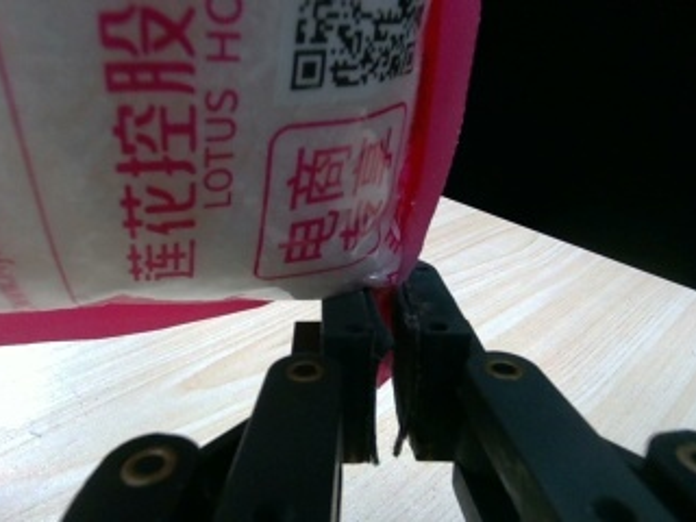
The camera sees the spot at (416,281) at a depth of 9.5 cm.
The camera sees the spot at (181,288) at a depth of 9.3 cm.
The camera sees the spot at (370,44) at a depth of 7.1 cm.
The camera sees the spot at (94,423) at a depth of 18.0 cm.
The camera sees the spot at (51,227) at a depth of 7.5 cm.
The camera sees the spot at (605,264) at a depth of 34.9 cm.
